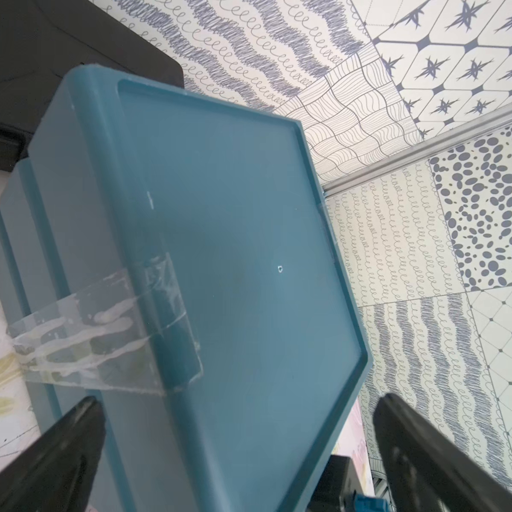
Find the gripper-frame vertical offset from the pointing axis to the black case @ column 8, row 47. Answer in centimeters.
Move the gripper 12.1 centimeters up.

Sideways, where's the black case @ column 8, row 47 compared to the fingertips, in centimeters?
19.5 centimeters left or so.

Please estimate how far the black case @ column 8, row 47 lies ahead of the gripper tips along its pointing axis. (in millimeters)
225 millimeters along the approach axis.

